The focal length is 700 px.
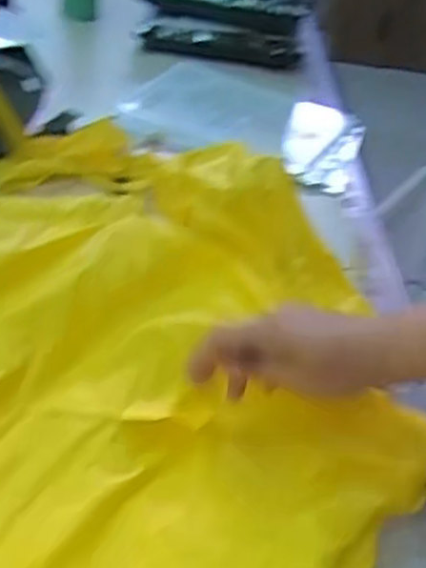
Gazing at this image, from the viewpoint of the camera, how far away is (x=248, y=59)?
1.268m

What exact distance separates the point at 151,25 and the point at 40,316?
2.567 feet

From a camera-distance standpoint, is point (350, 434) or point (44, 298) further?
point (44, 298)

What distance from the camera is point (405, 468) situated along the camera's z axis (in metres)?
0.478

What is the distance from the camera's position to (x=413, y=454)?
1.599ft

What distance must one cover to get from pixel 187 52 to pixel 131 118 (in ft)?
0.855

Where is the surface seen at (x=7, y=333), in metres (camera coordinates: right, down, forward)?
(-0.170, 0.040, 0.564)

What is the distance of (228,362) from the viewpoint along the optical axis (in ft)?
1.571

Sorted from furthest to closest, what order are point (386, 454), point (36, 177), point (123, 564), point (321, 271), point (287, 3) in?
point (287, 3), point (36, 177), point (321, 271), point (386, 454), point (123, 564)

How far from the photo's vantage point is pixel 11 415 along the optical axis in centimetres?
51.6

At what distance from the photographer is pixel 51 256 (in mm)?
613

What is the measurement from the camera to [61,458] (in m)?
0.501

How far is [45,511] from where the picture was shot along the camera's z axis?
462 mm

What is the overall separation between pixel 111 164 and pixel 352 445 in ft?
1.721

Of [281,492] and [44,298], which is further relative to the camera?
[44,298]

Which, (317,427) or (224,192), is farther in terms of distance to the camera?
(224,192)

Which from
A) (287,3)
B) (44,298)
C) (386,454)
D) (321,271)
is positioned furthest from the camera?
(287,3)

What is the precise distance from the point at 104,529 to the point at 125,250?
25.3 cm

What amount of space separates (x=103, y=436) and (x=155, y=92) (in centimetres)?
71.8

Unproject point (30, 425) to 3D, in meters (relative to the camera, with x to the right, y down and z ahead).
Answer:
(-0.140, 0.108, 0.514)

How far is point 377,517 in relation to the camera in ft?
1.489

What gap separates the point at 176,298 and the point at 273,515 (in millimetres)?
215

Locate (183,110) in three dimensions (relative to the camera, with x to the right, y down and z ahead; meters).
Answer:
(-0.048, -0.263, 1.114)
